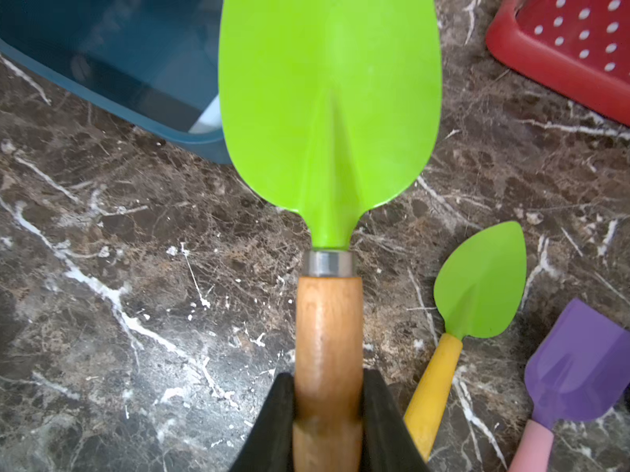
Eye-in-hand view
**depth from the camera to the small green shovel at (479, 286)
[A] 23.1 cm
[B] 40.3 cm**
[A]

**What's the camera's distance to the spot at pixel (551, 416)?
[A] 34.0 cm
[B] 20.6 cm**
[B]

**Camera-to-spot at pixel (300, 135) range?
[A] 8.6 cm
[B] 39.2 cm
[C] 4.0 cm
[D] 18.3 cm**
[A]

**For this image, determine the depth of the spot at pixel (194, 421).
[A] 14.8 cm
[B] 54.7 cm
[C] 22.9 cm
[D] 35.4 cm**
[C]

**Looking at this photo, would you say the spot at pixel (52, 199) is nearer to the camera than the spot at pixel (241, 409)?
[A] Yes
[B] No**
[B]

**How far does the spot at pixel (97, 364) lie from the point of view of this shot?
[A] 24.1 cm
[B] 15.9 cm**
[A]

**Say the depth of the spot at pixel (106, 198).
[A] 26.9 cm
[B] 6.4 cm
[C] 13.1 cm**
[A]

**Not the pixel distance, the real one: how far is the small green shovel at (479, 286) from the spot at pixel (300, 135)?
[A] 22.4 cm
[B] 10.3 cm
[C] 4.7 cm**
[A]

